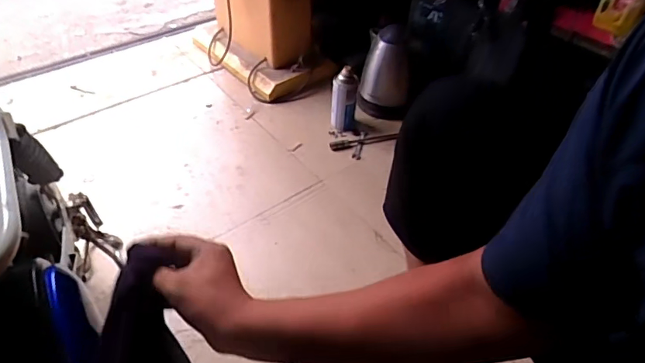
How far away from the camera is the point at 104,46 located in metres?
1.542

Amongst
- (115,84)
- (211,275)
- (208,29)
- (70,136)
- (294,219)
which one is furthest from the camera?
(208,29)

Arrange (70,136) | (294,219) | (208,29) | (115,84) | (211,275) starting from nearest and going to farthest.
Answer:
(211,275), (294,219), (70,136), (115,84), (208,29)

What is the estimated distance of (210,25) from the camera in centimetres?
153.6

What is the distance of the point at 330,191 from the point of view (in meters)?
1.085

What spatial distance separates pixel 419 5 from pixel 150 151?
820mm

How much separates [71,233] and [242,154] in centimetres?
50.4

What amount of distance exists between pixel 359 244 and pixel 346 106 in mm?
401

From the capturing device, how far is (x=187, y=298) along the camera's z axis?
436 mm

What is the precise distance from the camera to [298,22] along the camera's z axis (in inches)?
58.29

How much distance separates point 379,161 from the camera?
3.867 feet

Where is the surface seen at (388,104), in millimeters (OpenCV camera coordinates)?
(187, -217, 1286)

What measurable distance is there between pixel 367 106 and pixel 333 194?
0.348m

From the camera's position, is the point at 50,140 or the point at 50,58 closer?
the point at 50,140

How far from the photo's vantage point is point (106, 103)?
1.314 m

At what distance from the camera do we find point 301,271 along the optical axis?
0.946m

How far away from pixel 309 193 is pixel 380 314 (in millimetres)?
672

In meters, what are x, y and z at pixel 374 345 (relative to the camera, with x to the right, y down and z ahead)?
(0.048, 0.151, 0.419)

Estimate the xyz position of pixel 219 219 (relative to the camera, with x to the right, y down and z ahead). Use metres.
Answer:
(-0.228, 0.083, 1.004)

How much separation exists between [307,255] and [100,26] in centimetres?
128.7

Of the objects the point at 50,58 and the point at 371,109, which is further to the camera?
the point at 50,58

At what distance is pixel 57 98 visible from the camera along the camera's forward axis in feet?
4.279

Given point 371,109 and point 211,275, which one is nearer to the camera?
point 211,275
